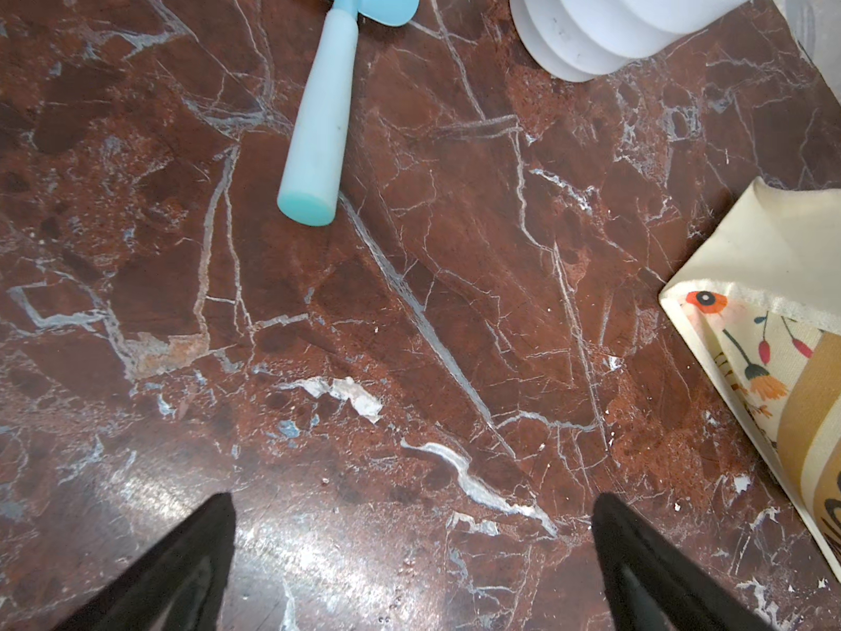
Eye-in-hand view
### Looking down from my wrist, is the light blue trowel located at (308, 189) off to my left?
yep

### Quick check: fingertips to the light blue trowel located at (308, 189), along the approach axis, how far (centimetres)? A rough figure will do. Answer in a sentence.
The axial distance from the jaws to the light blue trowel located at (308, 189) is 10 centimetres.

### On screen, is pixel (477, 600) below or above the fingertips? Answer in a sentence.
Pixel (477, 600) appears below the fingertips in the photo.

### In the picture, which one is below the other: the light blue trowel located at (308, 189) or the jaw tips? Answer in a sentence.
The jaw tips appear below the light blue trowel located at (308, 189) in the picture.

